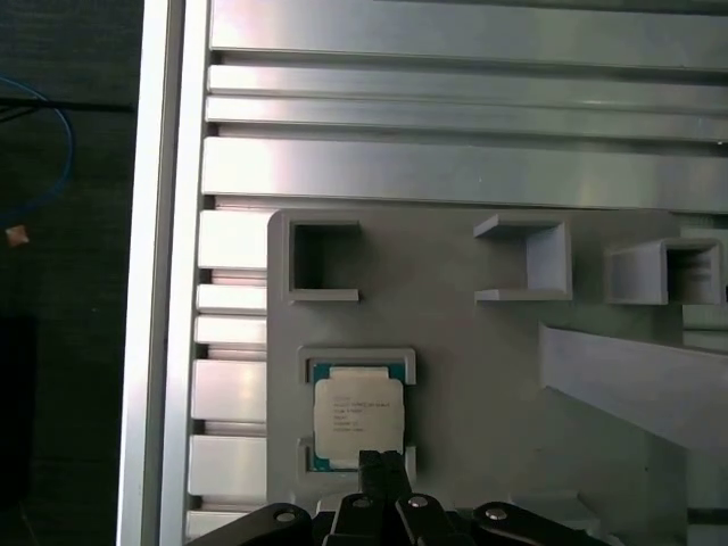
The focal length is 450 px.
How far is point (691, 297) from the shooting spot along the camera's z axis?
210mm

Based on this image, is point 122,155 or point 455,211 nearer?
point 455,211

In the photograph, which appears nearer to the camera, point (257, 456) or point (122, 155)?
point (257, 456)

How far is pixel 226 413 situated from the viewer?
23.7cm

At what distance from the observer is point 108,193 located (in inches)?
43.61

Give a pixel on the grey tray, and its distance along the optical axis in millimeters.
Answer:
(477, 375), 232 millimeters

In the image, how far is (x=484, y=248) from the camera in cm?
23.5

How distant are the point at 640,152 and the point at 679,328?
9.7 centimetres

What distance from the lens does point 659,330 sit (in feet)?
0.770

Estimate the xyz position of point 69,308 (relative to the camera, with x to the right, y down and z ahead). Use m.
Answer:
(-0.724, 0.075, 1.095)

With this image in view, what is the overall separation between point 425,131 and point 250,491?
214 millimetres

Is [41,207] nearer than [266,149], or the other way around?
[266,149]

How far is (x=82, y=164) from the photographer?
3.648 feet

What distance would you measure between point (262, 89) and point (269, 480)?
20.7 centimetres

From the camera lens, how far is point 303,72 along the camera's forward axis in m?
0.244

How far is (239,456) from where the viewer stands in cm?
23.6

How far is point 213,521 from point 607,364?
20.7cm

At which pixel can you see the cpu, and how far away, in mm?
[358,416], 215 mm

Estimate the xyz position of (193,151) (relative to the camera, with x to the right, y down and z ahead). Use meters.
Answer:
(-0.092, -0.068, 0.242)
